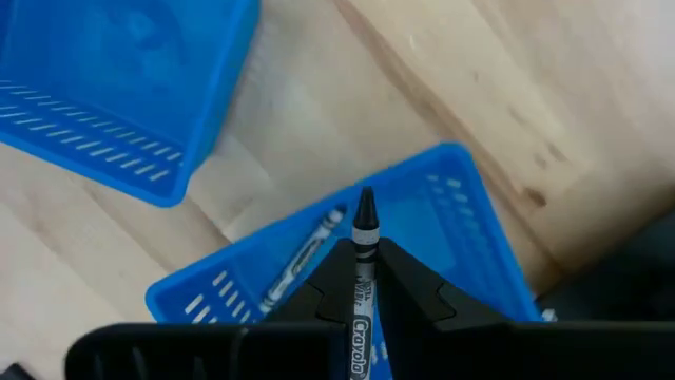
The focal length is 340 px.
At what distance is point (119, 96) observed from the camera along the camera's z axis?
0.187 meters

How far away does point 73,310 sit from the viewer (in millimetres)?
219

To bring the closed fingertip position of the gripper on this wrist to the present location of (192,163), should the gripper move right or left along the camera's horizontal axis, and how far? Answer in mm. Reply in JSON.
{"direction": "left", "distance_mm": 69}

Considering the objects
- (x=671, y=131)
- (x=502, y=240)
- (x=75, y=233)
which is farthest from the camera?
(x=75, y=233)

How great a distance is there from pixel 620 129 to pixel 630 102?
0.045ft

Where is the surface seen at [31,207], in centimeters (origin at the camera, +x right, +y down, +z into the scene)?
(-18.5, 0.9, 20.5)

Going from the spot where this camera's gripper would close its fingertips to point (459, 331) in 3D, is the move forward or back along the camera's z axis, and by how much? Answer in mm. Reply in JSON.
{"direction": "back", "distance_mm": 57}

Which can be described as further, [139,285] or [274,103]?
[139,285]

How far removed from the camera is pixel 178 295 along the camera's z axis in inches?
6.35

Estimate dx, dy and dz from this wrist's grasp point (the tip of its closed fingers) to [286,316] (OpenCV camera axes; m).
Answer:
(-0.019, 0.003, -0.049)

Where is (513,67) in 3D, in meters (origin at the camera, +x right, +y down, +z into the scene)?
(0.091, -0.065, 0.175)

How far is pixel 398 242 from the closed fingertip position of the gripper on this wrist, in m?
0.092

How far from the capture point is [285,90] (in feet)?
0.604

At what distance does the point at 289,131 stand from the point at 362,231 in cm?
10.9

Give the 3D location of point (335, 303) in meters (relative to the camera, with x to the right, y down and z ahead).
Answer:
(0.000, 0.021, 0.065)

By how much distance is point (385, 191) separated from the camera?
191mm

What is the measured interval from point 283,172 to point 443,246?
0.331 feet

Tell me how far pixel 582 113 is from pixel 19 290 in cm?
35.1

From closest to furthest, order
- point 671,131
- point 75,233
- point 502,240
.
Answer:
point 502,240 < point 671,131 < point 75,233

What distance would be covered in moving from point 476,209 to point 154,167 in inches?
5.76

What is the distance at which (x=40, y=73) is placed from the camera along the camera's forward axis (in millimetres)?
186

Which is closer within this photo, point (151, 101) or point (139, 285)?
point (151, 101)

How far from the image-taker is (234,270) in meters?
0.204

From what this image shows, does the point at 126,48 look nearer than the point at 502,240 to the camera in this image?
No

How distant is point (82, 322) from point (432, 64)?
0.266 metres

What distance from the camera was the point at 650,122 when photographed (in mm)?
177

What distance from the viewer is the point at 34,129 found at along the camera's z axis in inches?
5.83
